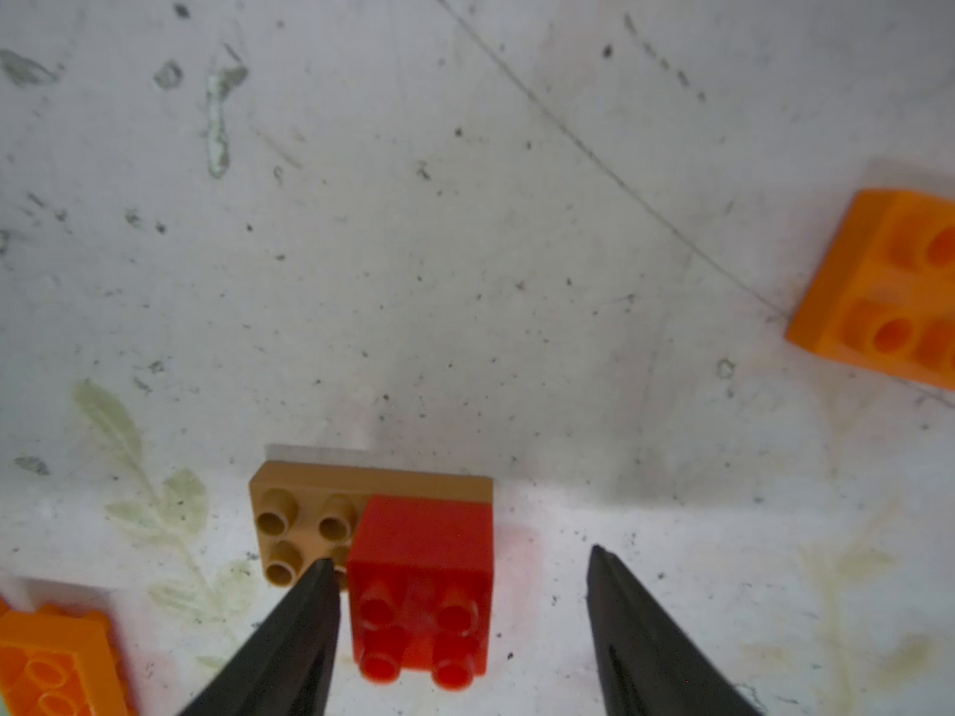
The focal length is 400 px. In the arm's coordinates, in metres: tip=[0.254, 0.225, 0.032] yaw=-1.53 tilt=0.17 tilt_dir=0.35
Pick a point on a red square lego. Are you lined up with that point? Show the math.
Red square lego: pixel (419, 565)
Where the gripper would land: (462, 579)
Offset right in the picture ≈ -0.009 m
Offset up in the picture ≈ 0.011 m
Picture right, in the arm's axes = (cos(yaw), sin(yaw)) = (cos(-1.53), sin(-1.53)) = (0.041, -0.999)
Picture up, in the arm's axes = (-sin(yaw), cos(yaw)) = (0.999, 0.041)
Move = offset right × picture right + offset up × picture up = -0.009 × (0.041, -0.999) + 0.011 × (0.999, 0.041) = (0.011, 0.009) m
Goal = tip + move = (0.254, 0.225) + (0.011, 0.009) = (0.265, 0.234) m
Length of the move = √(0.011² + 0.009²) = 0.014 m
Lined up (within 0.02 m)? 0.014 < 0.02, so yes
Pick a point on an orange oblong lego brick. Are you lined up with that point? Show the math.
Orange oblong lego brick: pixel (921, 302)
Where the gripper would land: (462, 579)
Offset right in the picture ≈ 0.090 m
Offset up in the picture ≈ 0.062 m
Picture right, in the arm's axes = (cos(yaw), sin(yaw)) = (cos(-1.53), sin(-1.53)) = (0.041, -0.999)
Picture up, in the arm's axes = (-sin(yaw), cos(yaw)) = (0.999, 0.041)
Move = offset right × picture right + offset up × picture up = 0.090 × (0.041, -0.999) + 0.062 × (0.999, 0.041) = (0.066, -0.087) m
Goal = tip + move = (0.254, 0.225) + (0.066, -0.087) = (0.320, 0.138) m
Length of the move = √(0.066² + (-0.087)²) = 0.109 m
Lined up (within 0.02 m)? 0.109 ≥ 0.02, so no
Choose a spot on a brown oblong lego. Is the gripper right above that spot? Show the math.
Brown oblong lego: pixel (308, 500)
Where the gripper would land: (462, 579)
Offset right in the picture ≈ -0.041 m
Offset up in the picture ≈ 0.010 m
Picture right, in the arm's axes = (cos(yaw), sin(yaw)) = (cos(-1.53), sin(-1.53)) = (0.041, -0.999)
Picture up, in the arm's axes = (-sin(yaw), cos(yaw)) = (0.999, 0.041)
Move = offset right × picture right + offset up × picture up = -0.041 × (0.041, -0.999) + 0.010 × (0.999, 0.041) = (0.008, 0.041) m
Goal = tip + move = (0.254, 0.225) + (0.008, 0.041) = (0.262, 0.266) m
Length of the move = √(0.008² + 0.041²) = 0.042 m
Lined up (within 0.02 m)? 0.042 ≥ 0.02, so no
